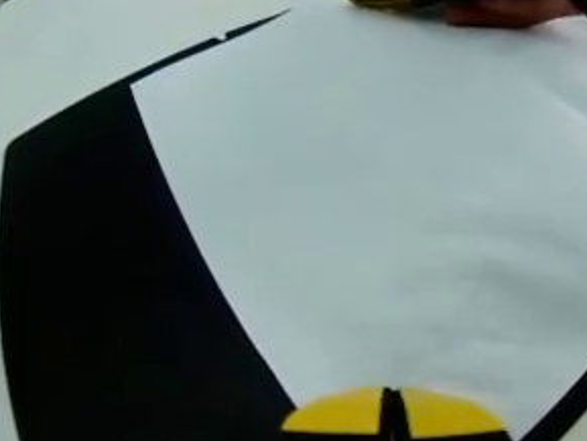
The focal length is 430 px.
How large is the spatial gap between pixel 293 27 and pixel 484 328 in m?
0.244

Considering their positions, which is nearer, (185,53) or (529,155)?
(529,155)

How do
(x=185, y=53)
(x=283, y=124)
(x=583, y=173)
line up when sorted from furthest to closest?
(x=185, y=53) → (x=283, y=124) → (x=583, y=173)

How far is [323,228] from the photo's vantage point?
166 millimetres

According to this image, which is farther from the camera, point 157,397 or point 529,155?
point 529,155

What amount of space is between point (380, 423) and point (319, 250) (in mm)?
79

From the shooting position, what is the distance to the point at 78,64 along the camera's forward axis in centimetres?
33.0

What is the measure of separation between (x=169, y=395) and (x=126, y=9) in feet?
1.369

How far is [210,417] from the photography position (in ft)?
0.417

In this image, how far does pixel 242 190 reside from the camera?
0.188 metres

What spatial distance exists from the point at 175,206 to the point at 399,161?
10.2cm

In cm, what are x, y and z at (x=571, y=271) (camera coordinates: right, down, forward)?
(9.9, 2.0, 13.0)

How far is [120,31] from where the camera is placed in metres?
0.358

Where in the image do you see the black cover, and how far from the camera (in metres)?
(86, 316), 0.160 metres

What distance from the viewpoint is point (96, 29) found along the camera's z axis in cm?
38.2

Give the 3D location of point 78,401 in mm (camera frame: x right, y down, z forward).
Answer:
(-84, 67, 137)

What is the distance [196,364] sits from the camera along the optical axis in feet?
0.460

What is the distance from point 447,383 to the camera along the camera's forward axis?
0.387 feet
